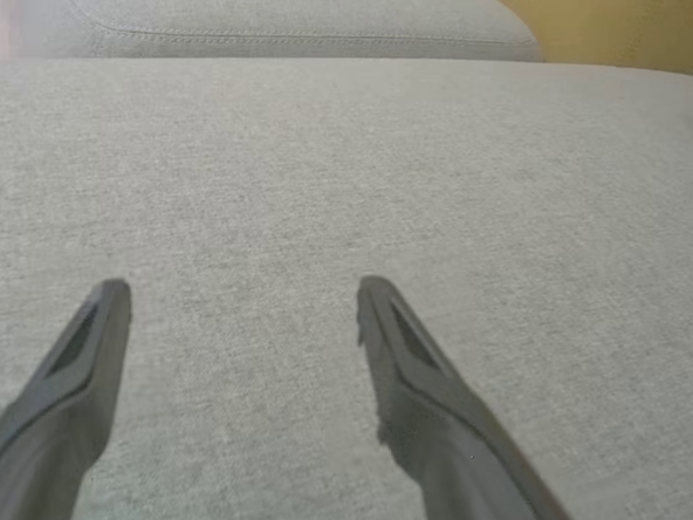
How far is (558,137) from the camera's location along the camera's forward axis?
13.09 inches

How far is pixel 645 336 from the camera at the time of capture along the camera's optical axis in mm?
218

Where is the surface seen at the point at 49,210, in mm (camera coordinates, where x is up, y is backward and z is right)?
(18, -186, -104)

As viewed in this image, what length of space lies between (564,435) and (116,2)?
1.603 feet

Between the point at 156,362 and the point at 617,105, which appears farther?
the point at 617,105

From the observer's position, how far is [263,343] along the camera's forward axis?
168 mm

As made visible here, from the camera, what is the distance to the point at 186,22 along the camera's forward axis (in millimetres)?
481

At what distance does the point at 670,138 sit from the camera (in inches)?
14.91

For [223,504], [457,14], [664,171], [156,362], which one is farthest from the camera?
[457,14]

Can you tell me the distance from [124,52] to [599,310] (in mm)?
417

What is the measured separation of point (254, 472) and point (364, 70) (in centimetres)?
29.7

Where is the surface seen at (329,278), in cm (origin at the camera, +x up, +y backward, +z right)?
(-0.6, -19.6, -0.6)

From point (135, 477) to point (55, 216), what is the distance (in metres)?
0.101

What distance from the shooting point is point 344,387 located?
165mm

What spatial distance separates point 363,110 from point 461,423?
0.829ft

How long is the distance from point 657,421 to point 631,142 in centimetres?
21.5

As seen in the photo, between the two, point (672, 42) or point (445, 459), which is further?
point (672, 42)

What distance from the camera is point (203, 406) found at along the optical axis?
0.148 meters

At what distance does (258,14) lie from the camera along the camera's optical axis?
0.518 meters

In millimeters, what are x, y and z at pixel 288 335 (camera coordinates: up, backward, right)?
(-23, -173, -18)

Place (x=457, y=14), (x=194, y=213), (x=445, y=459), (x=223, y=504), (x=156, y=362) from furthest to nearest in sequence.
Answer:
(x=457, y=14) > (x=194, y=213) > (x=156, y=362) > (x=223, y=504) > (x=445, y=459)

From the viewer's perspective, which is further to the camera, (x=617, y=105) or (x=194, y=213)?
(x=617, y=105)

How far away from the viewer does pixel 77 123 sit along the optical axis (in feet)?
0.776
